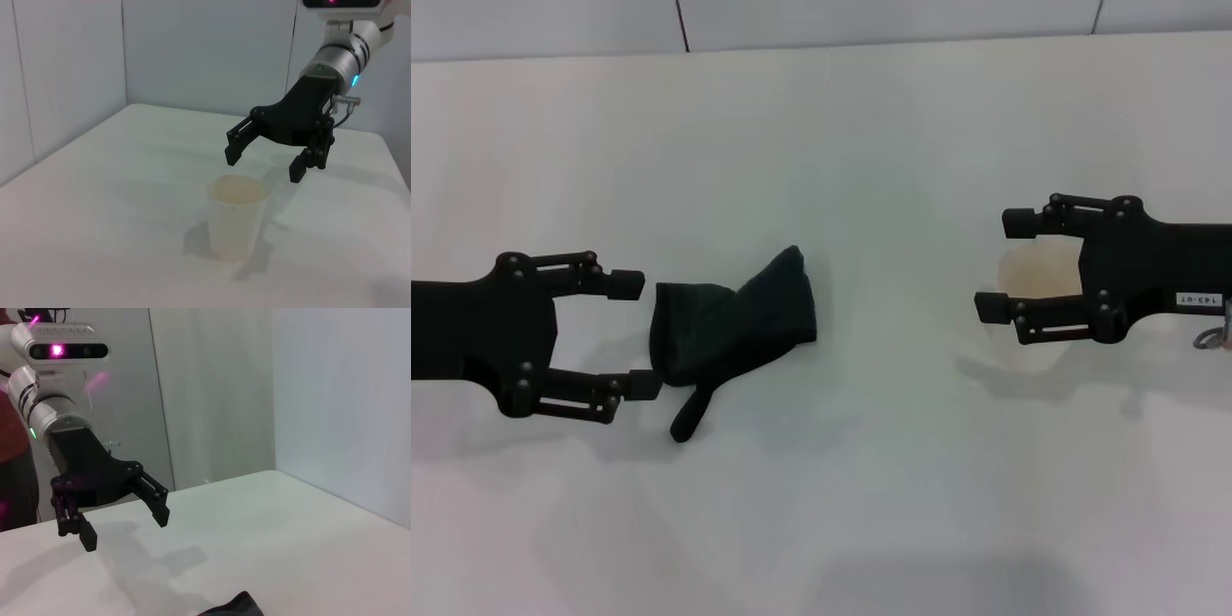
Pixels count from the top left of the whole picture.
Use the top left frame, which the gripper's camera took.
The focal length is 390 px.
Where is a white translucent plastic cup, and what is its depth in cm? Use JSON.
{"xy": [237, 219], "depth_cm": 41.2}
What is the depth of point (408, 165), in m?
0.902
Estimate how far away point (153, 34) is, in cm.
90.2
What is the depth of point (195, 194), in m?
0.583
